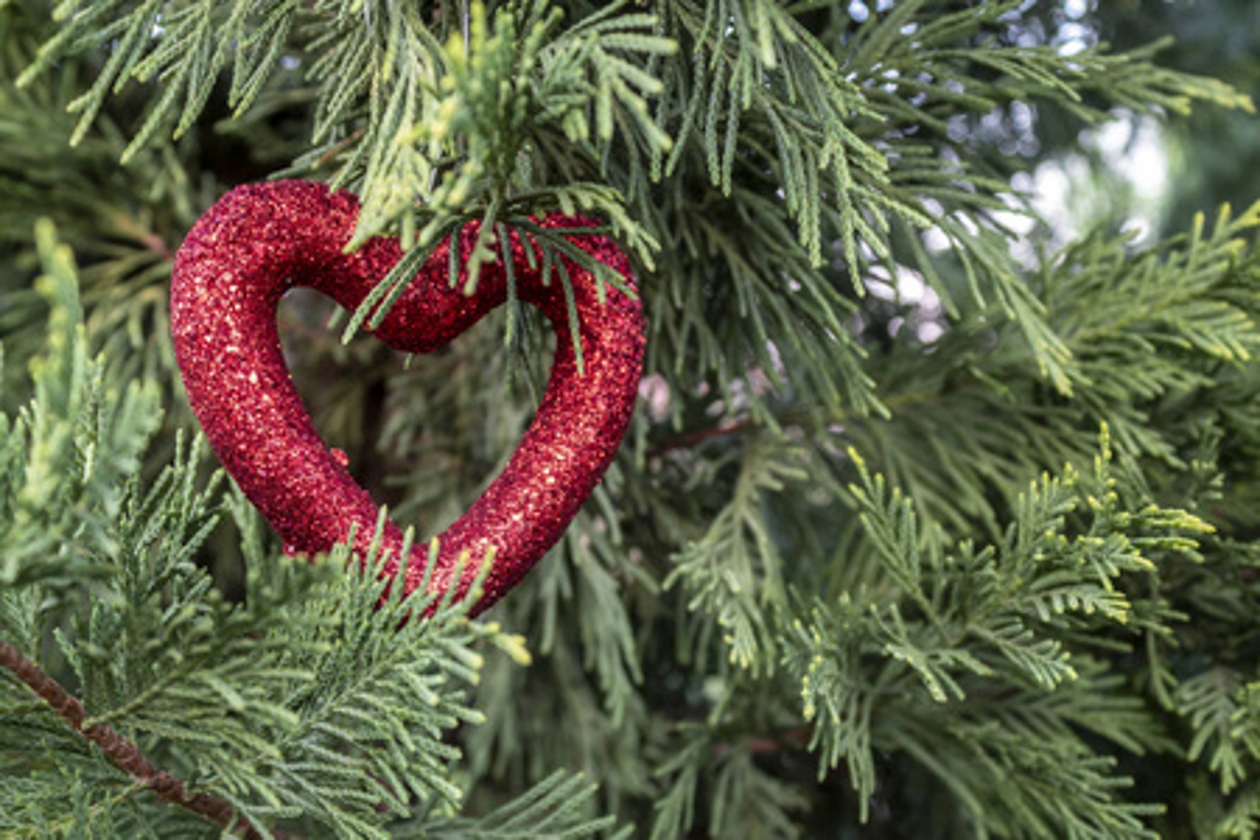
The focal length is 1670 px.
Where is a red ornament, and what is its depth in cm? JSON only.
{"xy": [418, 323], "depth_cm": 35.7}
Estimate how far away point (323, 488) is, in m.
0.35
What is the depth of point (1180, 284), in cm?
43.9
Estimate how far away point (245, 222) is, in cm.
34.4
